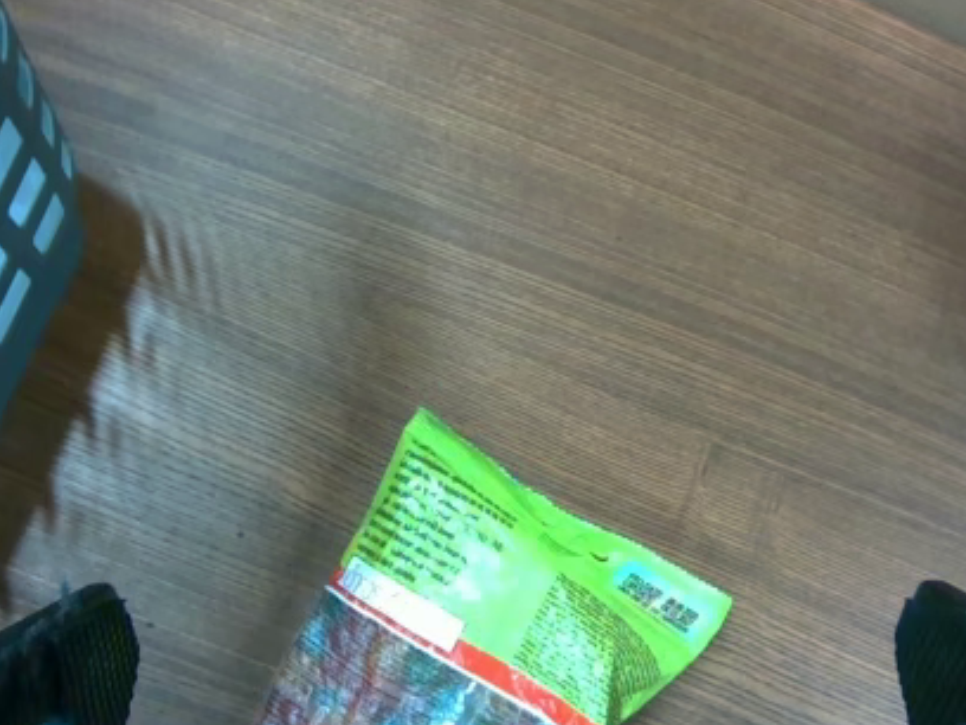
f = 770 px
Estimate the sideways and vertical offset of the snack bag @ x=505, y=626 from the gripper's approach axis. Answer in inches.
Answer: 0.2 in left, then 5.2 in down
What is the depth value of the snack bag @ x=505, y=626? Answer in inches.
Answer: about 10.6 in
